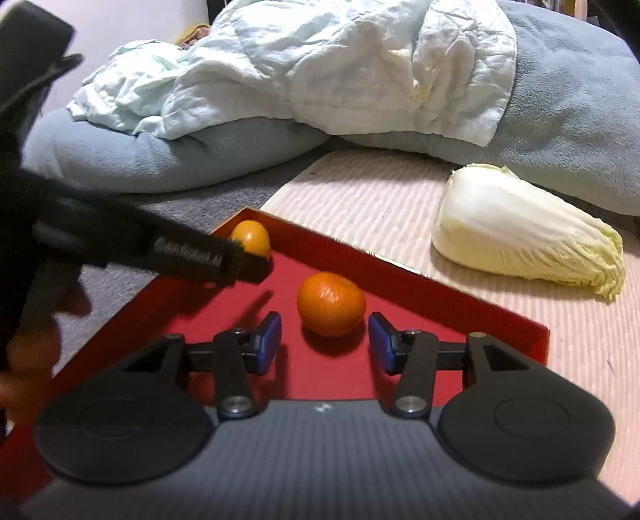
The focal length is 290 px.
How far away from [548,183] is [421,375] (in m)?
0.275

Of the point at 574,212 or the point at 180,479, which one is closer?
the point at 180,479

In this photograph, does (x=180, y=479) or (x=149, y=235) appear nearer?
(x=180, y=479)

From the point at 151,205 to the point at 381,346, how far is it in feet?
1.057

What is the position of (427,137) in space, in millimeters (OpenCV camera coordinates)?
(116, -124, 308)

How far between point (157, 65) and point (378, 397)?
517 mm

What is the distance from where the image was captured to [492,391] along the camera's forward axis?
0.055m

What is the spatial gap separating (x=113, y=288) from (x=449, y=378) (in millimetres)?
270

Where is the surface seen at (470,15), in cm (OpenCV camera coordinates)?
(14.8, -23.6, 20.6)

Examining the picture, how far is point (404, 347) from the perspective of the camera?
0.321ft

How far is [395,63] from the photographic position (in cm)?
23.8

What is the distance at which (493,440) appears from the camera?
4.0 centimetres

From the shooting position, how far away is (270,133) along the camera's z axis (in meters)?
0.308

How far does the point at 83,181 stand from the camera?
1.040 feet

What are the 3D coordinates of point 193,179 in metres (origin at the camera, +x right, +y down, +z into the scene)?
(-0.147, -0.076, 0.307)

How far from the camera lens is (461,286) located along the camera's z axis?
0.685ft

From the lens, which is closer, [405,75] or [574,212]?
[574,212]

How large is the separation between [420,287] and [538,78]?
0.242m

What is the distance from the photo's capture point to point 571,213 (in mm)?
174

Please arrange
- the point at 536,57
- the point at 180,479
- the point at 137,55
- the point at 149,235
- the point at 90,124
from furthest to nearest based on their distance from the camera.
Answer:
1. the point at 137,55
2. the point at 90,124
3. the point at 536,57
4. the point at 149,235
5. the point at 180,479

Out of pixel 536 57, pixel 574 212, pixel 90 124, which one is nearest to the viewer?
pixel 574 212

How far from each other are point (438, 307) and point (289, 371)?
0.101m

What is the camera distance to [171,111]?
0.268 m
